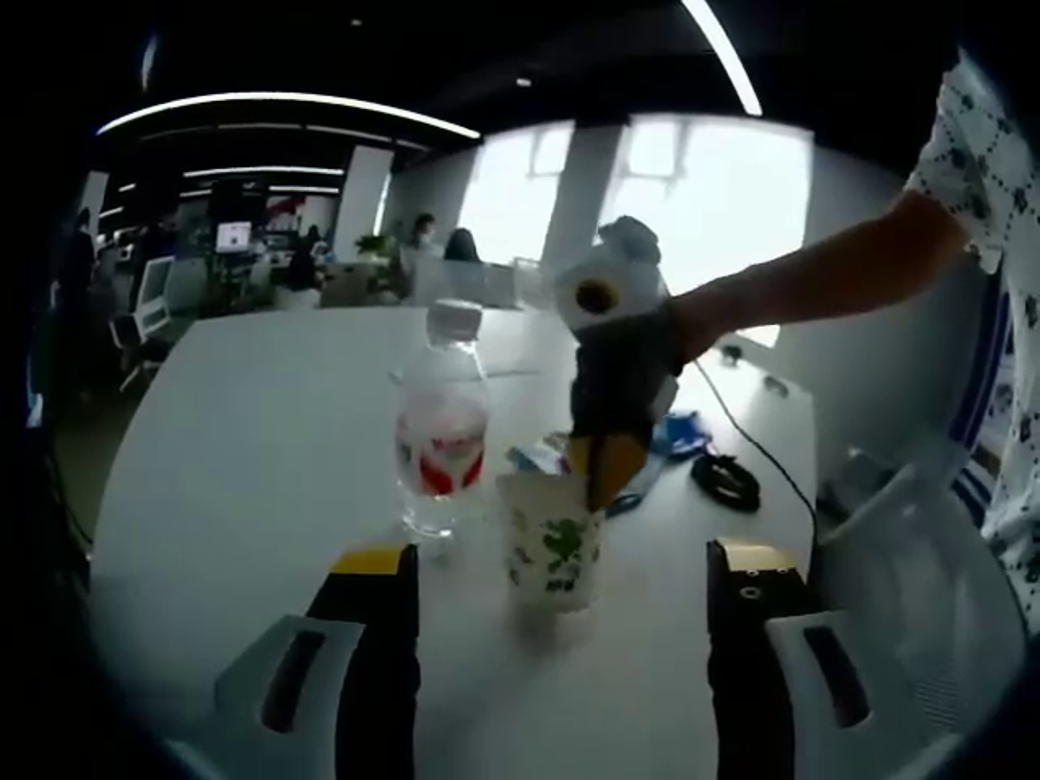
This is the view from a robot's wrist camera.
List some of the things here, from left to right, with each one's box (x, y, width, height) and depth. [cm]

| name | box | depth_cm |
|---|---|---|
| office chair | [273, 286, 49, 26] | 169.1 |
| green potted plant | [354, 234, 33, 29] | 289.7 |
| clear plastic bottle | [395, 301, 94, 239] | 18.8 |
| office chair | [484, 260, 34, 49] | 197.2 |
| white paper cup | [497, 473, 106, 140] | 18.2 |
| office chair | [514, 257, 40, 53] | 212.0 |
| blue plastic packet | [650, 411, 62, 49] | 50.8 |
| black coiled cable | [691, 452, 69, 62] | 42.1 |

